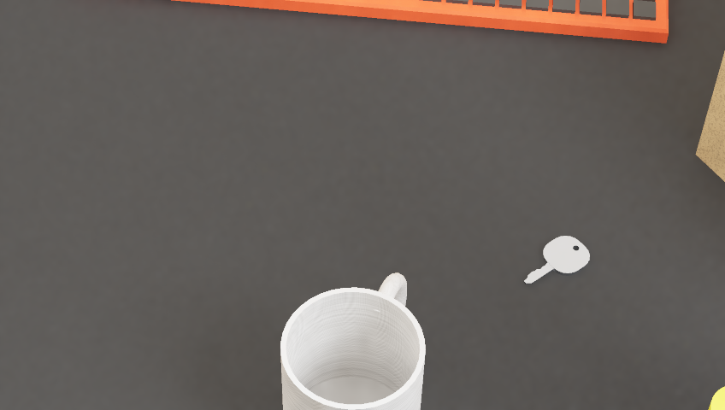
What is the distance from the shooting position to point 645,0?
1.153 meters

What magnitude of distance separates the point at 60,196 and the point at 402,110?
0.238 meters

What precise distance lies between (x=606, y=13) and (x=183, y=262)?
0.355 meters

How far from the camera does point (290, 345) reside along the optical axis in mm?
892

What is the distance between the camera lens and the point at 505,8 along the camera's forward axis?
1.146m

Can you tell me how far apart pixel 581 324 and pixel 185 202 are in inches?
10.52

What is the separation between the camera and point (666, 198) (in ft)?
3.477

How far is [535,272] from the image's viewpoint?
40.07 inches

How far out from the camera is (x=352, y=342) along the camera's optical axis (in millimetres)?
937

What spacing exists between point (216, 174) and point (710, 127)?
326 mm

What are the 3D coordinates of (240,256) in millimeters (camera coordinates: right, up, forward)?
(-77, -33, 1024)

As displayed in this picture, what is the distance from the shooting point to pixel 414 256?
3.369 feet

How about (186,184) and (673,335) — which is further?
(186,184)

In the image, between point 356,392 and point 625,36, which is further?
point 625,36

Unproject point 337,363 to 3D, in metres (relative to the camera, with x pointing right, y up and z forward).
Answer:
(-0.015, -0.094, 0.952)

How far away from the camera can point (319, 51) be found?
113.6cm

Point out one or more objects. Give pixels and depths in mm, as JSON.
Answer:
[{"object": "key", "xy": [562, 259], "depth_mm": 1024}]

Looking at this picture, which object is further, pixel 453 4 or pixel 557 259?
pixel 453 4
